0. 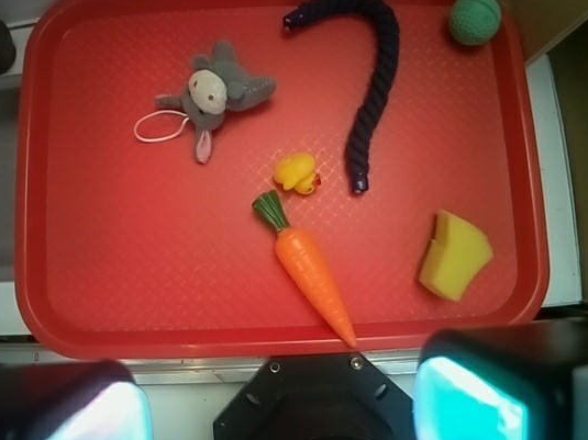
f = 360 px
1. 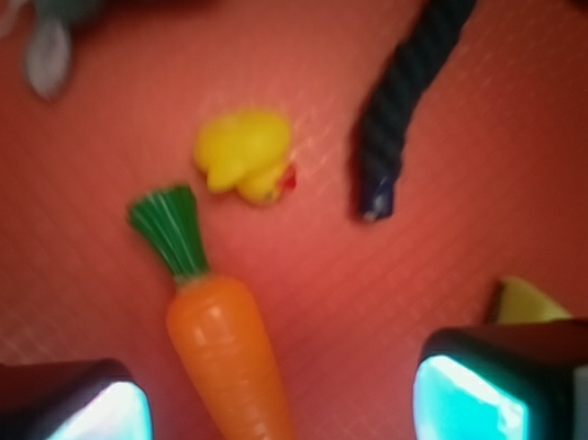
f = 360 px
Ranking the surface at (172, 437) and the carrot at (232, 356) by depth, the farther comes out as the surface at (172, 437).
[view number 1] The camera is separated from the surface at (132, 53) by 13 cm.
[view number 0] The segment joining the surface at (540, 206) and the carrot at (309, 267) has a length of 18 cm.
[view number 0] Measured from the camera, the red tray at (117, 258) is 27 cm away.
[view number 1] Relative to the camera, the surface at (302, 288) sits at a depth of 14 cm.
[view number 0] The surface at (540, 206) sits 27 cm from the camera.
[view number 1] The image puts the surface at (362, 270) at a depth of 14 cm.
